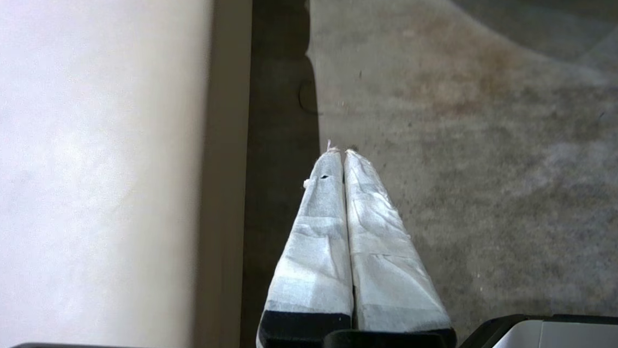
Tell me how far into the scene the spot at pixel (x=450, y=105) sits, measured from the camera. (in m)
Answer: 0.781 m
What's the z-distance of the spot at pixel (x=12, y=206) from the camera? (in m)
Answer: 0.262 m
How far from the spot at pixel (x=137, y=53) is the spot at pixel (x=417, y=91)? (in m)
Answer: 0.628 m
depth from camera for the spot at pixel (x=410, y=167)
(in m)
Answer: 0.730 m
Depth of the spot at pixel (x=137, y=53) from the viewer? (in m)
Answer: 0.315 m
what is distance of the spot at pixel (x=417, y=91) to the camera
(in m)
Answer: 0.797 m
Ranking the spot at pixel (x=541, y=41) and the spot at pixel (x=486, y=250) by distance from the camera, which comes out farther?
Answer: the spot at pixel (x=541, y=41)
